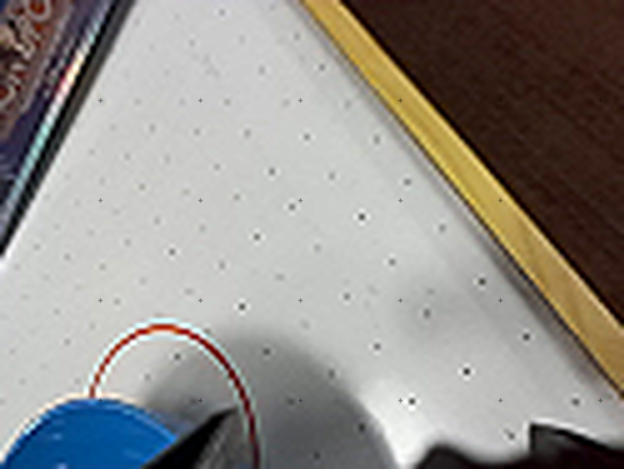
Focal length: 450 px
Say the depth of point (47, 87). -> 28.5 centimeters.
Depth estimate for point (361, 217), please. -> 20.2 centimeters.
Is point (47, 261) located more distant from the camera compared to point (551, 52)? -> Nope.
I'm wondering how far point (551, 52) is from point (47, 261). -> 95.2 centimeters.
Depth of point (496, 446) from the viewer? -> 16.4 centimeters.
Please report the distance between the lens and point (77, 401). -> 17.8 centimeters.
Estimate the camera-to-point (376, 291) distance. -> 19.3 centimeters.
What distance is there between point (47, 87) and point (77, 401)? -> 20.6 centimeters.
